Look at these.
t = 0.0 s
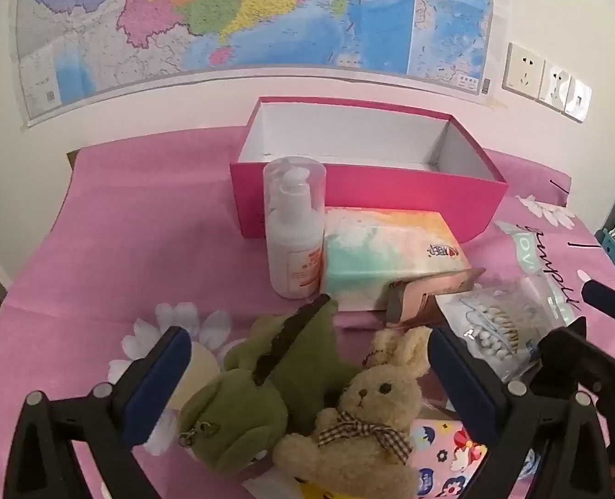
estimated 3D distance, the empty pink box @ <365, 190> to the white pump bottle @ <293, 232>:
9.0 cm
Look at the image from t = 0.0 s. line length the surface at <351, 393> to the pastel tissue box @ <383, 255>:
10.4 cm
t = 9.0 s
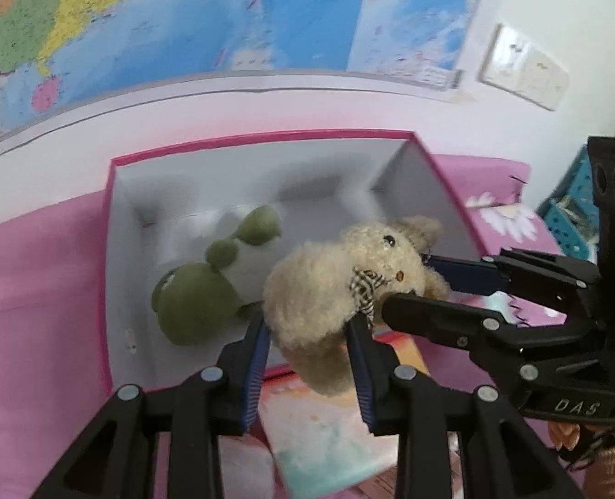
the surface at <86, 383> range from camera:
17.2 cm
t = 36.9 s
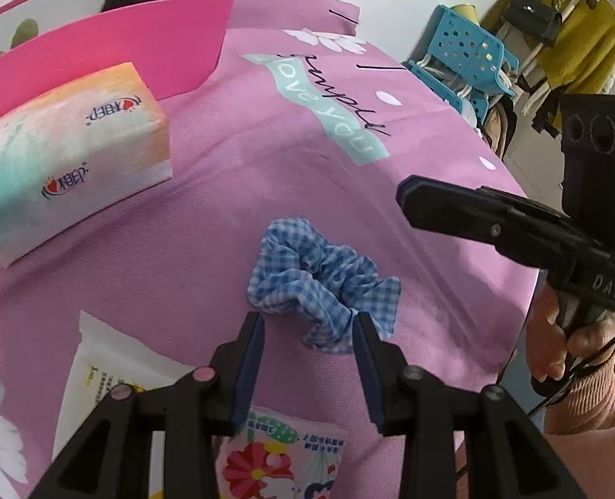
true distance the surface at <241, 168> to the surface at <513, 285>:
26.7 cm
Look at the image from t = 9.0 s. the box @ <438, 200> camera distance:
24.2 cm
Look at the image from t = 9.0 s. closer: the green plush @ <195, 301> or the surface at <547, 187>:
the green plush @ <195, 301>
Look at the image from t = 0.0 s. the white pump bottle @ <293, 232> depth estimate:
19.7 cm
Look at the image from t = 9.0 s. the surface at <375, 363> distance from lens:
8.1 cm
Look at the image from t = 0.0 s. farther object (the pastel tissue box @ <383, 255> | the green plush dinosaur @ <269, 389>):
the pastel tissue box
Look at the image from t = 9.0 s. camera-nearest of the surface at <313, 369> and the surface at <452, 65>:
the surface at <313, 369>
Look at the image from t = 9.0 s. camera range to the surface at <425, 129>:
30.7 cm
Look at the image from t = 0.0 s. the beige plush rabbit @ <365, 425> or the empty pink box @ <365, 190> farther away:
the empty pink box
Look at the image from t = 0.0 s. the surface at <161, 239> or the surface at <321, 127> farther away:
the surface at <321, 127>
